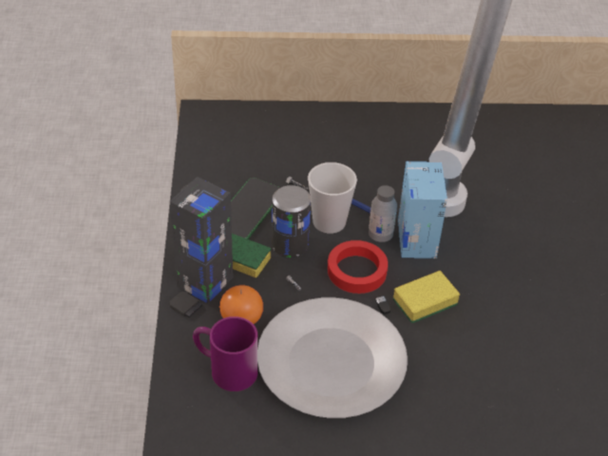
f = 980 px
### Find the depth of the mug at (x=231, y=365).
Approx. 150 cm

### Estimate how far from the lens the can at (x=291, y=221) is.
Approx. 168 cm

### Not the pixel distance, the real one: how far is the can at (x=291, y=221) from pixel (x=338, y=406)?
Approx. 34 cm

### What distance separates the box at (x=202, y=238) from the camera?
Approx. 156 cm

